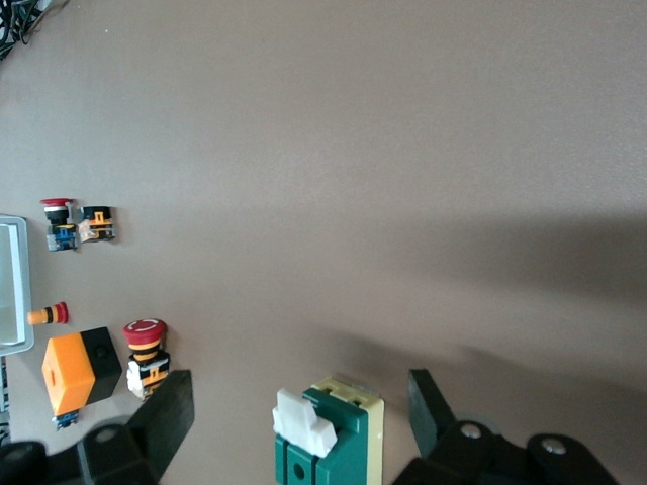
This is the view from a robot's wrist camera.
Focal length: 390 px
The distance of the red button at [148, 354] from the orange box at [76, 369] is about 0.15 m.
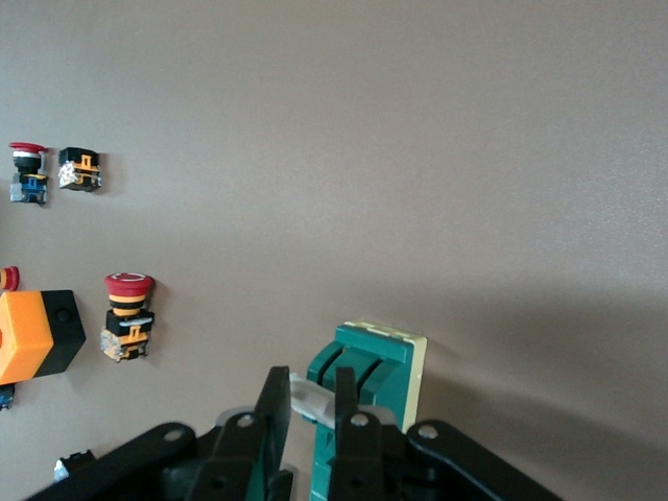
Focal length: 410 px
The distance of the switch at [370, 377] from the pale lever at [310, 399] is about 0.03 m.
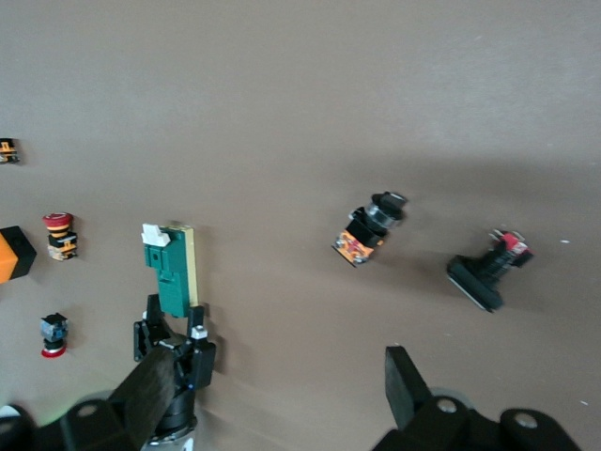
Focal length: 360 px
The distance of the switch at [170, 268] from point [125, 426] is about 0.36 m.
